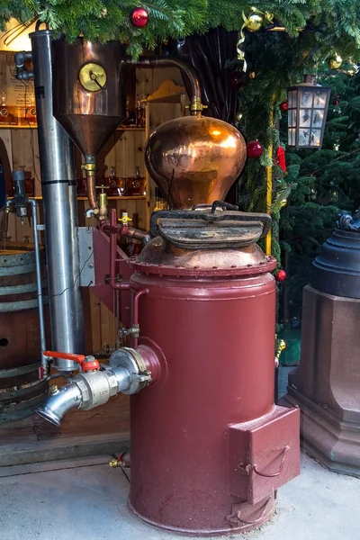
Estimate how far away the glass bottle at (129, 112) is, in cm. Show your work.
Edge pixels: (129, 97), (124, 126)
Physical span ≈ 25.9 cm
Span in the image = √((129 - 124)² + (126 - 97)²) = 29 px
Focal length ≈ 590 px
Distance = focal length × physical span / span in the image = 590 × 25.9 / 29 = 526.9 cm
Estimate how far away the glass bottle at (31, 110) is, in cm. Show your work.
Edge pixels: (32, 93), (34, 127)
Physical span ≈ 28.8 cm
Span in the image = √((34 - 32)² + (127 - 93)²) = 34 px
Distance = focal length × physical span / span in the image = 590 × 28.8 / 34 = 499.8 cm
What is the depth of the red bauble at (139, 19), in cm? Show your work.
Edge pixels: (139, 7), (139, 28)
Physical span ≈ 8.8 cm
Span in the image = 28 - 7 = 21 px
Distance = focal length × physical span / span in the image = 590 × 8.8 / 21 = 247.2 cm
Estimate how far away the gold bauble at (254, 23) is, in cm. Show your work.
Edge pixels: (254, 13), (254, 32)
Physical span ≈ 8.2 cm
Span in the image = 32 - 13 = 19 px
Distance = focal length × physical span / span in the image = 590 × 8.2 / 19 = 254.6 cm
